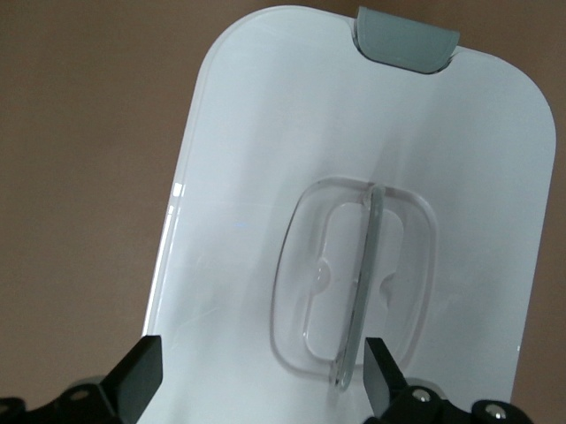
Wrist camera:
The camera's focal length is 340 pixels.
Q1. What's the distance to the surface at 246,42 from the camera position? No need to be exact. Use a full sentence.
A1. Looking through the camera, the surface at 246,42 is about 22 cm away.

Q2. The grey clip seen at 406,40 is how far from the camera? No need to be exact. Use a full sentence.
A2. Measured from the camera, the grey clip seen at 406,40 is 22 cm away.

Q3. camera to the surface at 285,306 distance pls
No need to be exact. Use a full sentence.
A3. The surface at 285,306 has a depth from the camera of 21 cm.

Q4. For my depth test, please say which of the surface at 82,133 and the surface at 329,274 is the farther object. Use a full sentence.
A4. Of the surface at 82,133 and the surface at 329,274, the one with the larger depth is the surface at 82,133.

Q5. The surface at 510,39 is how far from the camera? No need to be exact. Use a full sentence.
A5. The distance from the camera to the surface at 510,39 is 34 cm.

